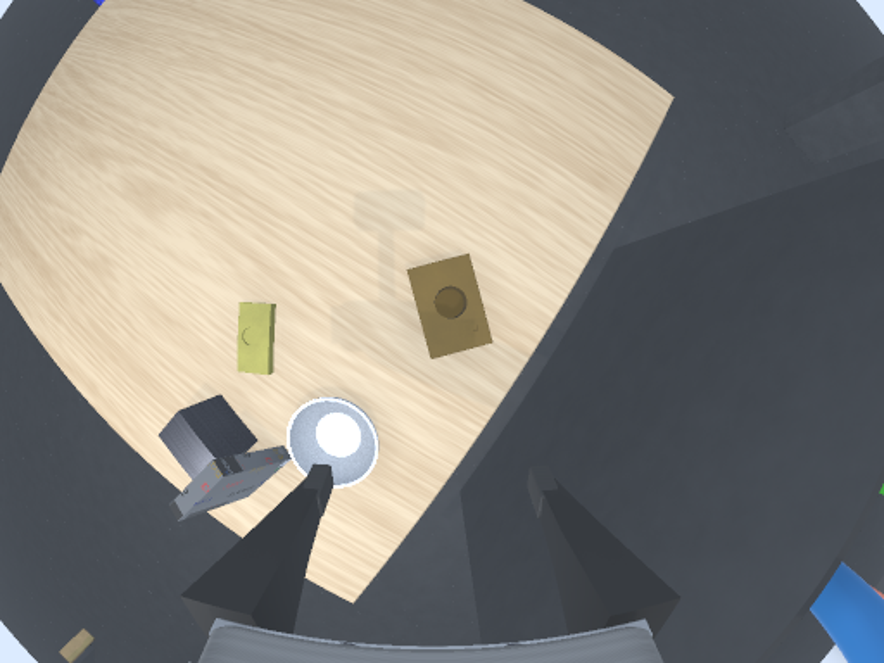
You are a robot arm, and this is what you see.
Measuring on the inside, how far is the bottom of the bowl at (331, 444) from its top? Roughly 3.3 centimeters.
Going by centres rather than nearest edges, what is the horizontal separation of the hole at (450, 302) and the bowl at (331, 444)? Roughly 19.7 centimeters.
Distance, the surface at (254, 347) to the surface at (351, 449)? Roughly 16.2 centimeters.
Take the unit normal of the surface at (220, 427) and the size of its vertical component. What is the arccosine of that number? Roughly 90 degrees.
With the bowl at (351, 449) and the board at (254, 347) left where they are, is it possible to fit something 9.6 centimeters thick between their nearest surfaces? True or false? False.
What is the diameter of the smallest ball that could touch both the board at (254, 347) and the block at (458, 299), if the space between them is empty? Roughly 16.0 centimeters.
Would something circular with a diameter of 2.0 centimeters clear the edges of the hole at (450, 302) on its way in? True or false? True.
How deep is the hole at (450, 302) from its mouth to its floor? Roughly 4.3 centimeters.
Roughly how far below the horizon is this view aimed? Roughly 87 degrees.
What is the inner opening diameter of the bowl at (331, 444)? Roughly 9.7 centimeters.
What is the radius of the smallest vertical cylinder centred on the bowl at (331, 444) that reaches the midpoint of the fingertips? Roughly 13.3 centimeters.
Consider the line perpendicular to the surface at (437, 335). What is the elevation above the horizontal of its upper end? Roughly 90 degrees.
